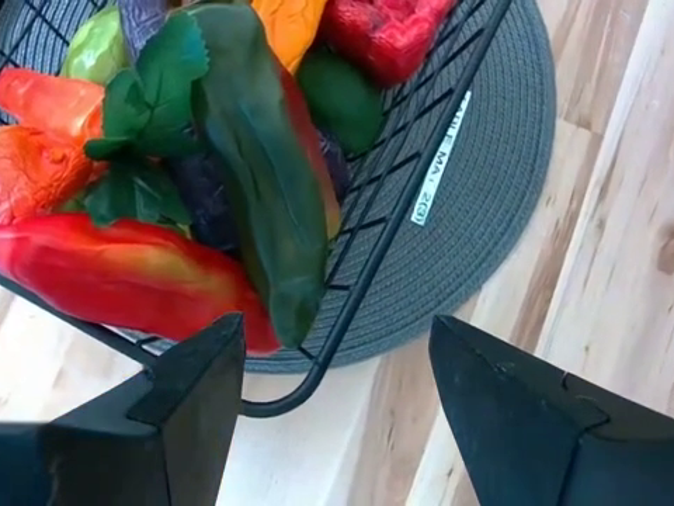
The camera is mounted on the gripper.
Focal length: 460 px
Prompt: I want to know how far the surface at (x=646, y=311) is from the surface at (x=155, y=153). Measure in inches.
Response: Roughly 12.0 inches

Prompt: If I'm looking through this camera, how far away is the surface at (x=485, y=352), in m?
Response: Roughly 0.086 meters

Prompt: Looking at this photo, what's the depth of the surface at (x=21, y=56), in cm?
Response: Roughly 28.1 centimeters

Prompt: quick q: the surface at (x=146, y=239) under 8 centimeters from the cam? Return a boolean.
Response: False

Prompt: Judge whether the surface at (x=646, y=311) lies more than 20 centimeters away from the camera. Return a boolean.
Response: True

